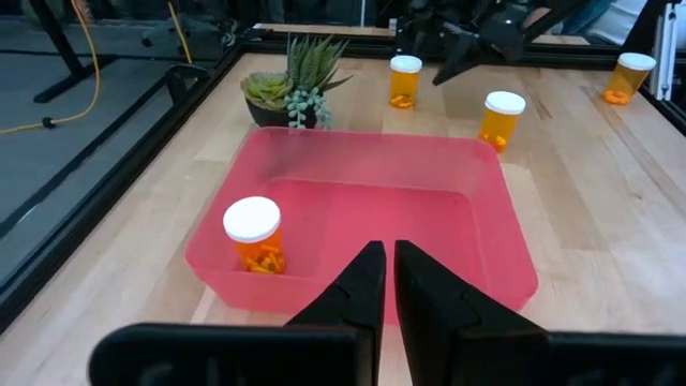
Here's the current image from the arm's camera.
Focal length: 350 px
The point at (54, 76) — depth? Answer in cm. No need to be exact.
216 cm

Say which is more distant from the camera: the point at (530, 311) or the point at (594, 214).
The point at (594, 214)

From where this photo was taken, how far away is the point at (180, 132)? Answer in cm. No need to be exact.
48 cm

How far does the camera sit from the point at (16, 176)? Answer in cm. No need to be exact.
149 cm

